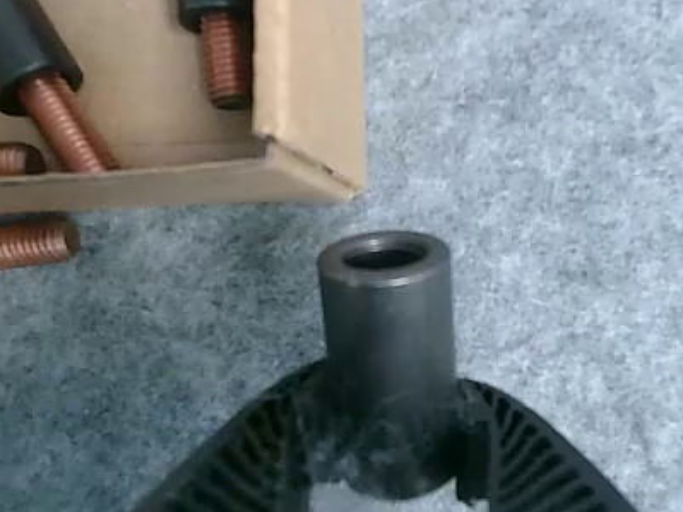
<question>So how far away from us is the spot at column 504, row 127 in this picture? (in cm)</question>
<answer>15.4 centimetres</answer>
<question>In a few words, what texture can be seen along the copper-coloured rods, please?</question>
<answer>Ridged screw threads</answer>
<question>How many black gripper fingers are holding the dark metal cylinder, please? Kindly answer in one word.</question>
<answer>Two</answer>
<question>Which is farther out, the dark sleeve near column 387, row 331 or the spot at column 659, row 228?</question>
<answer>The spot at column 659, row 228</answer>
<question>Please compute the straight-line distance between the dark sleeve near column 387, row 331 and the spot at column 504, row 127. (in cm)</question>
<answer>6.9 centimetres</answer>
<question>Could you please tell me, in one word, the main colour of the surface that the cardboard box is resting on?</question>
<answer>Grey</answer>
